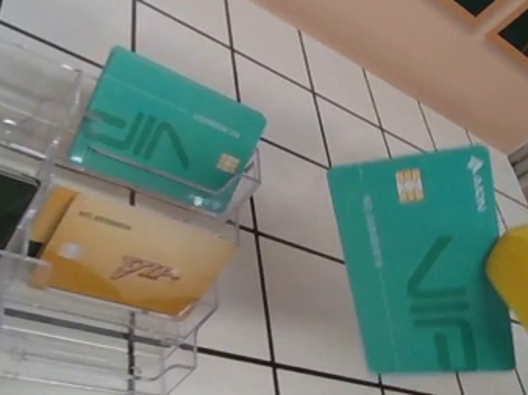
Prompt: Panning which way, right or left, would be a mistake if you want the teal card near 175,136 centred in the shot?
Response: Right.

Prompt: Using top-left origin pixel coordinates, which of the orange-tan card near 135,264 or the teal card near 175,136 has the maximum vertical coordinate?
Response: The orange-tan card.

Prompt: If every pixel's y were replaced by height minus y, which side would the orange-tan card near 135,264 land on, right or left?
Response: Left.

